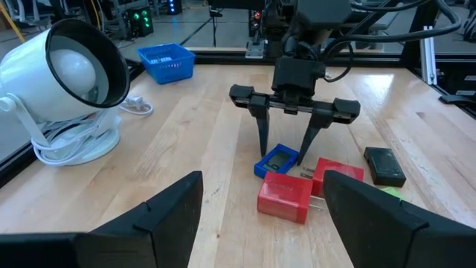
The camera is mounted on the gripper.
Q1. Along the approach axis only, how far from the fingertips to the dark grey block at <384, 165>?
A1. ~18.1 centimeters

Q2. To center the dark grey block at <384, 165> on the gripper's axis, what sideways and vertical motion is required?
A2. right by 17.6 centimeters, then down by 8.5 centimeters

